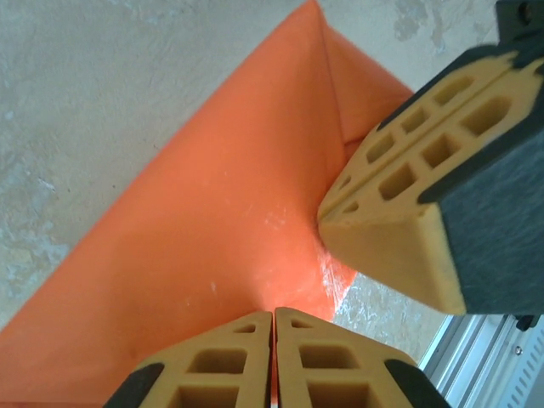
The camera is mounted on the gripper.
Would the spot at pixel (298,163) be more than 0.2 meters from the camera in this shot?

no

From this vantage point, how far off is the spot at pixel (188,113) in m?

0.245

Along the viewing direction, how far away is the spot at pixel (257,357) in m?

0.065

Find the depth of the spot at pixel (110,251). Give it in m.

0.085

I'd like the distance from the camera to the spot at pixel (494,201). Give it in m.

0.066

